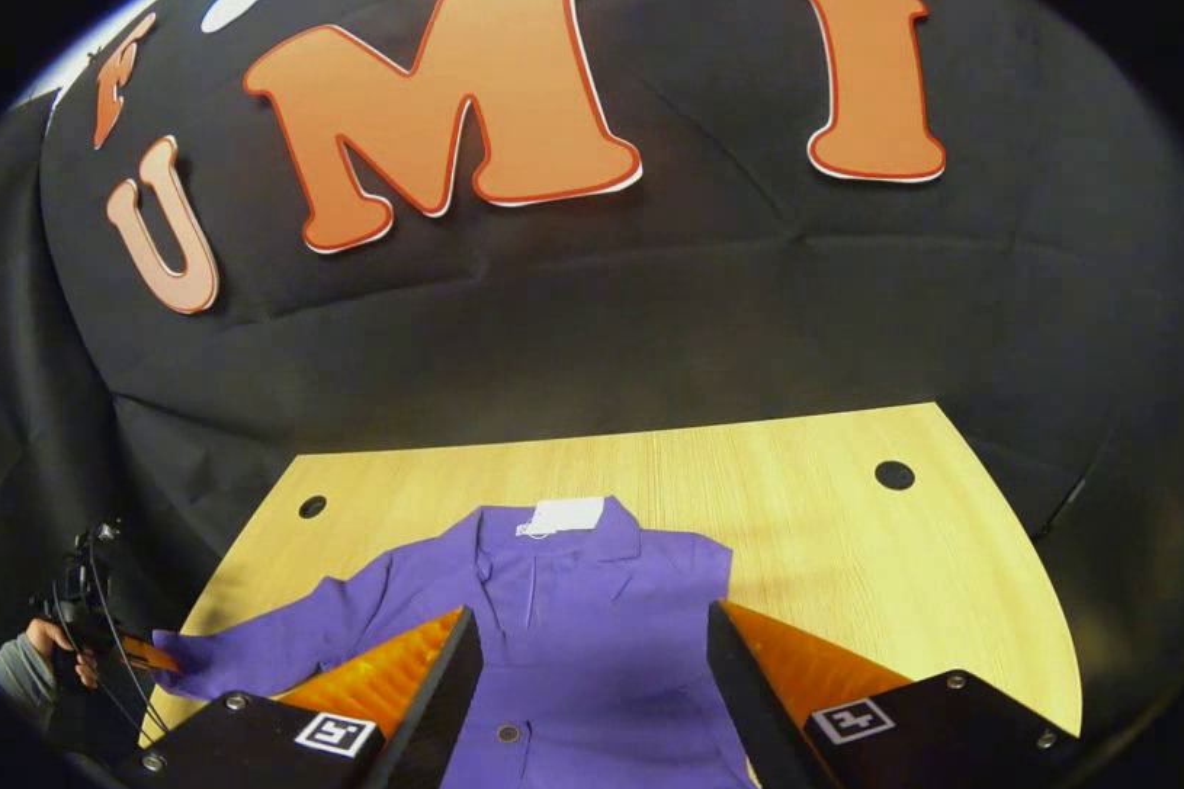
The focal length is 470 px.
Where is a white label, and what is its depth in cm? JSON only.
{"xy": [565, 513], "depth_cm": 54.6}
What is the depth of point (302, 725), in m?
0.062
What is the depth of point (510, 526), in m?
0.548
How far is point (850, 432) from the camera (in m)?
0.573
